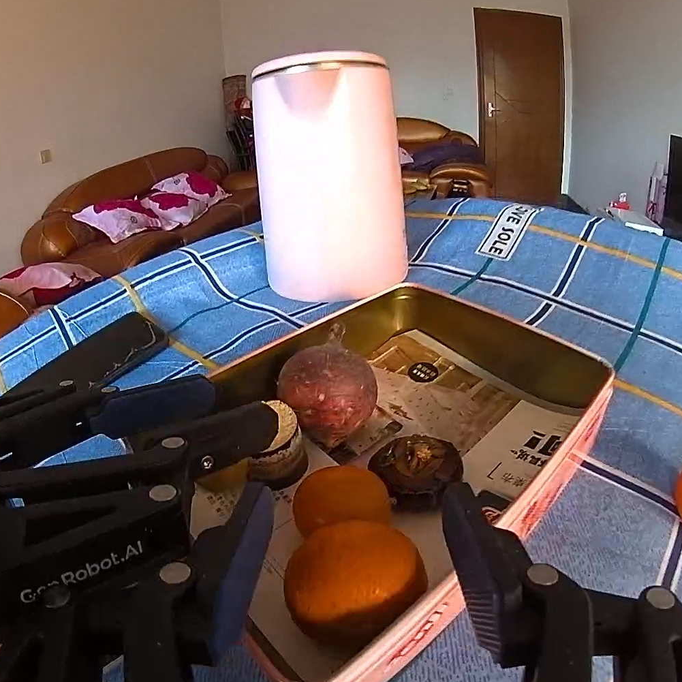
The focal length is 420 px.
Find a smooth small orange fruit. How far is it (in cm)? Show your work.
Location: (336, 494)
Edges: (292, 505), (387, 490)
Span in pixels = sqrt((387 - 292)^2 + (505 - 490)^2) = 96 px
True span: about 3.7 cm
Distance from the camera = focal length * true span / span in pixels = 420 * 3.7 / 96 = 16.2 cm
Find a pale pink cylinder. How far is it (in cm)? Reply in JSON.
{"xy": [321, 110], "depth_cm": 26.7}
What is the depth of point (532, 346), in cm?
21.9
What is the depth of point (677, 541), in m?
0.144
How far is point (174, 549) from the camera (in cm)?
8.6
